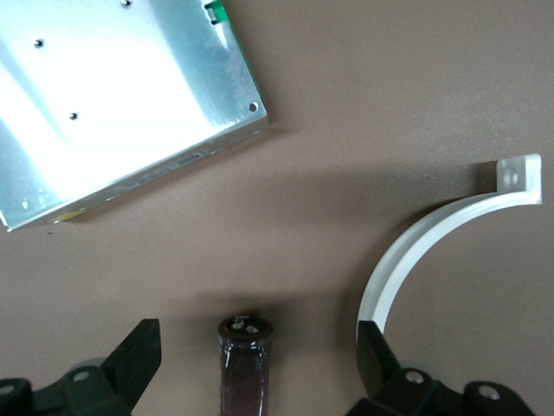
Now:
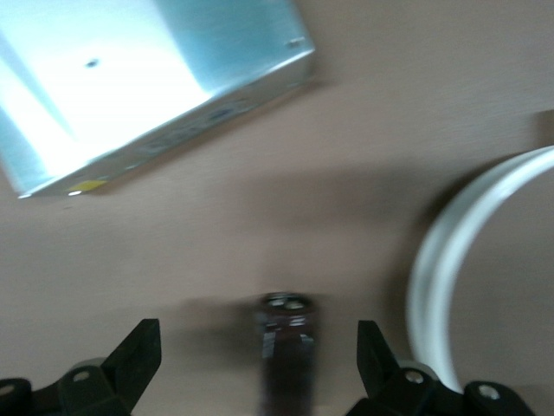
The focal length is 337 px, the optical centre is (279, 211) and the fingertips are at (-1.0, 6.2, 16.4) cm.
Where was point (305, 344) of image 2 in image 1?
[259, 365]
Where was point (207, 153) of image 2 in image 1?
[179, 188]
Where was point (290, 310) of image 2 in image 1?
[246, 335]
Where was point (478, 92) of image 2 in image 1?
[423, 143]
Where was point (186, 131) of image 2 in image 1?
[159, 172]
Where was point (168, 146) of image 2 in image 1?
[142, 184]
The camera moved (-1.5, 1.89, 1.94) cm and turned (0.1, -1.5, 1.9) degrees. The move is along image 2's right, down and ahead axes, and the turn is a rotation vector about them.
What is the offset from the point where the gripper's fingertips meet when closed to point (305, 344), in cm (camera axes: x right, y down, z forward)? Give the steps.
In image 1: (259, 365)
Lens distortion: small
Without the rotation = (259, 365) rotated by (-0.1, 1.5, -1.9) degrees = (273, 366)
Shift in x = 273 - 305 = -32 px
Pixels from centre = 273 - 279 = -6 px
Depth = (focal length * move right - pixels from centre * move ahead) / shift = (337 * (-1.5) - (-6) * 1.94) / (-32) = (-505.5 - (-11.64)) / (-32) = -493.86 / (-32) = 15.4 cm
Right of the camera = (x - centre x) * depth / focal length = (305 - 279) * 15.4 / 337 = 1.2 cm
Down from the camera = (y - centre y) * depth / focal length = (344 - 211) * 15.4 / 337 = 6.1 cm
Offset = (right, down, depth) - fingertips = (1.2, 6.1, 15.4) - (-1.0, 6.2, 16.4) = (2.2, -0.1, -1.0) cm
Between the fingers? maybe
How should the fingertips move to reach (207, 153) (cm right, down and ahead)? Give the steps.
In image 1: (179, 188)
Lens distortion: small
Without the rotation = (179, 188) rotated by (-0.1, 1.5, -1.9) degrees = (188, 192)
Shift in y = 192 - 153 = 39 px
Pixels from centre = 192 - 211 = -19 px
Depth = (focal length * move down - pixels from centre * move ahead) / shift = (337 * 1.89 - (-19) * 1.94) / 39 = (636.93 - (-36.86)) / 39 = 673.79 / 39 = 17.3 cm
Right of the camera = (x - centre x) * depth / focal length = (207 - 279) * 17.3 / 337 = -3.7 cm
Down from the camera = (y - centre y) * depth / focal length = (153 - 211) * 17.3 / 337 = -3.0 cm
Offset = (right, down, depth) - fingertips = (-3.7, -3.0, 17.3) - (-1.0, 6.2, 16.4) = (-2.7, -9.2, 0.9) cm
Between the fingers? no
